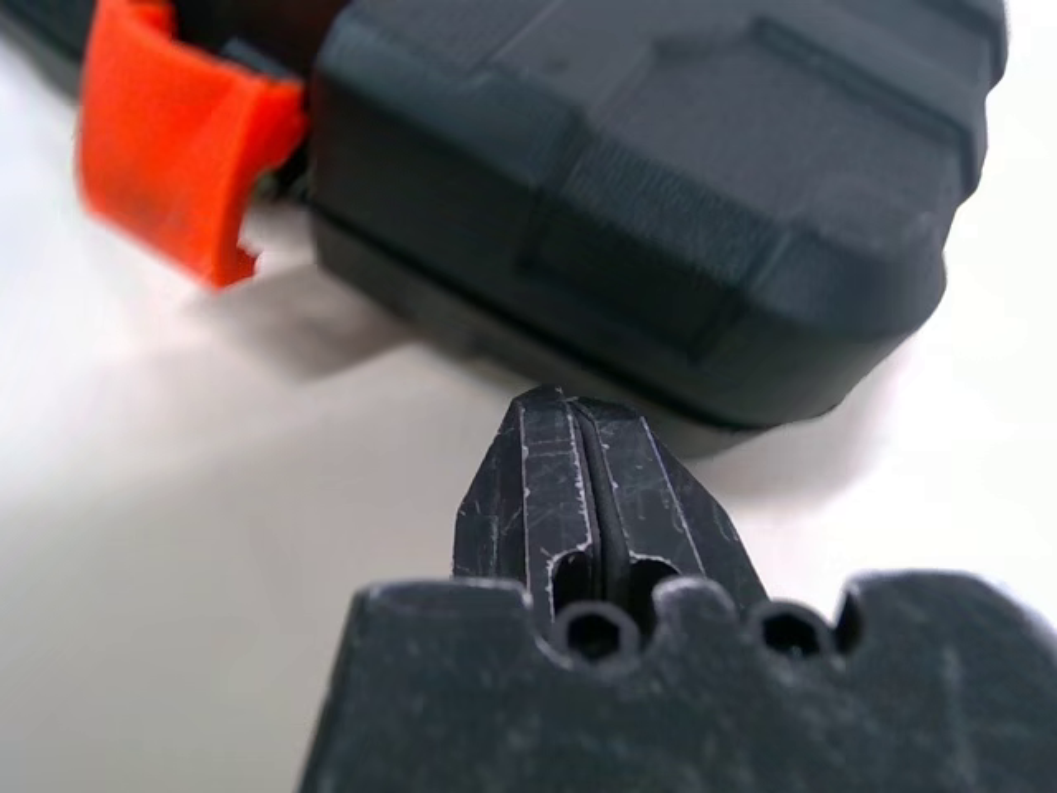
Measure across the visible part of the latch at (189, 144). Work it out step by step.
Physical size ≈ 3.0 cm
Edge pixels: (81, 105), (264, 172)
Size in the image = √((264 - 81)² + (172 - 105)²) = 195 px
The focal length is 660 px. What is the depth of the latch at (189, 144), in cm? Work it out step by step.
Distance = focal length × physical size / size in the image = 660 × 3.0 / 195 = 10.2 cm
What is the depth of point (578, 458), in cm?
7.2
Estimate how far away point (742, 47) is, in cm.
9.9
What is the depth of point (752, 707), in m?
0.04
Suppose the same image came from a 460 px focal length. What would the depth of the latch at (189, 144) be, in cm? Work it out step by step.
Distance = focal length × physical size / size in the image = 460 × 3.0 / 195 = 7.1 cm
